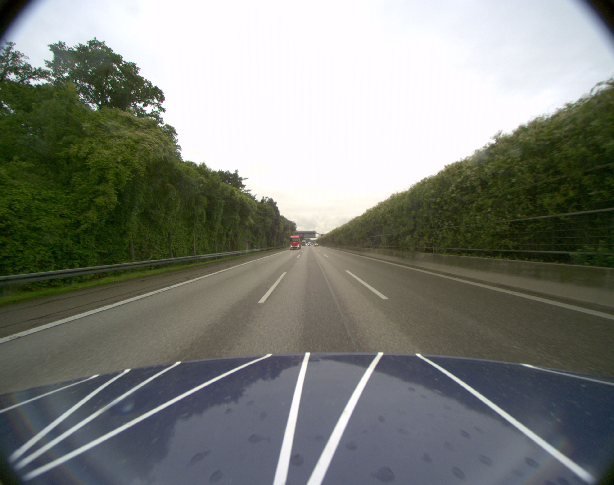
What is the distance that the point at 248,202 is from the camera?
2970 cm

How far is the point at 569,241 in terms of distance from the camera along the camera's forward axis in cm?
576

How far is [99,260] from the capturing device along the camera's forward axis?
11828 millimetres

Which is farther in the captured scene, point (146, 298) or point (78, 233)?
point (78, 233)

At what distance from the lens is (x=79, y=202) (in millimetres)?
10355

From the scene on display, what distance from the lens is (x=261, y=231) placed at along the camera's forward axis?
44731 mm

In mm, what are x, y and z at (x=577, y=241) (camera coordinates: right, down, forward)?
(6855, -96, 5490)

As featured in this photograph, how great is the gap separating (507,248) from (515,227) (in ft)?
2.56

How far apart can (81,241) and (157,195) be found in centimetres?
551

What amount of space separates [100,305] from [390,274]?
36.1 feet

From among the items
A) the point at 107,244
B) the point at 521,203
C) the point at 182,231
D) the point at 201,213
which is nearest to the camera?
the point at 521,203

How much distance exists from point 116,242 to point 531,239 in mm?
18810

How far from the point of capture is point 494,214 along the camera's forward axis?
302 inches

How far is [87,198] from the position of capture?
34.1 ft

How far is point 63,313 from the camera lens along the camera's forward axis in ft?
18.8

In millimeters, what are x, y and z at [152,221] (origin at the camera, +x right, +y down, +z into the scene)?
(-10702, -1634, 14804)

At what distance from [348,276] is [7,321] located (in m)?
10.5

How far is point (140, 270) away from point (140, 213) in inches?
142

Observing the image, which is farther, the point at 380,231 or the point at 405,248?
the point at 380,231

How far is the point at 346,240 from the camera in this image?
3790cm

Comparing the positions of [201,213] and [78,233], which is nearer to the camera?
[78,233]

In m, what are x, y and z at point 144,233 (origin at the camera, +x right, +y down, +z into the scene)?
(-11.15, -0.78, 14.69)

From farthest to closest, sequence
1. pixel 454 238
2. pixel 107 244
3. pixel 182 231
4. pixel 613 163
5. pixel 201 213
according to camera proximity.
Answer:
pixel 201 213
pixel 182 231
pixel 107 244
pixel 454 238
pixel 613 163
